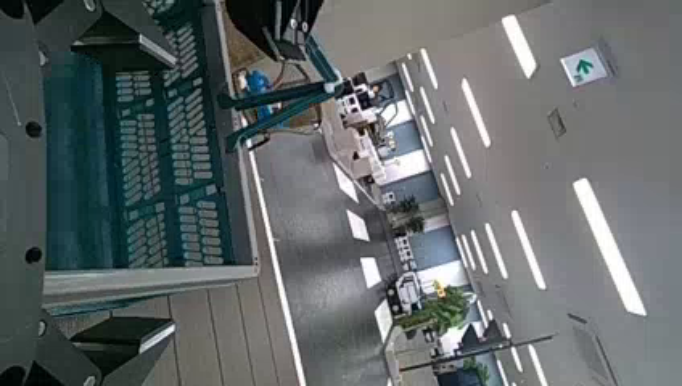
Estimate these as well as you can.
Depth of the spot at (145, 145) from the viewer, in cm? Return JSON. -> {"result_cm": 41.0}
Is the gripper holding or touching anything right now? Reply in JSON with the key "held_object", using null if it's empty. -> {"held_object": null}
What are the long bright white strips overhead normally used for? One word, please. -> Lighting
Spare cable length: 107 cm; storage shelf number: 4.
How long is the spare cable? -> The spare cable is 107 cm long.
how far the surface at (185, 184) from the spot at (145, 145)
(Unit: cm) Return JSON. -> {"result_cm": 7.8}
Camera-to-surface at (163, 179) range, in cm? Return JSON. -> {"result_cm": 39.7}
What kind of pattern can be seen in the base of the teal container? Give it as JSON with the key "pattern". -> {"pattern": "groups of short parallel slots"}
